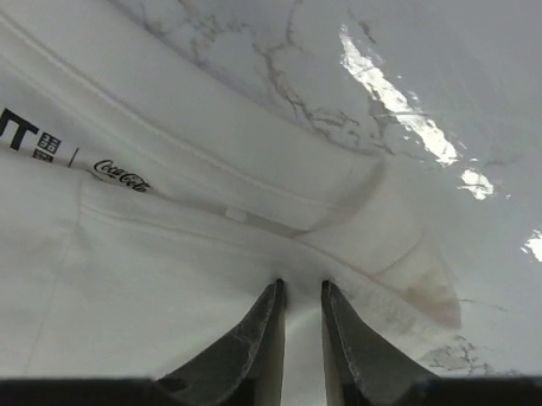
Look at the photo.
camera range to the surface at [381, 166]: 5.4 inches
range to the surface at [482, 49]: 4.9 inches
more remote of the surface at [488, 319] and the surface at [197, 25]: The surface at [488, 319]
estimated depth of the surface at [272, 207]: 5.6 inches
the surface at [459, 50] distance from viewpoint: 4.9 inches
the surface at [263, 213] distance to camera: 5.6 inches
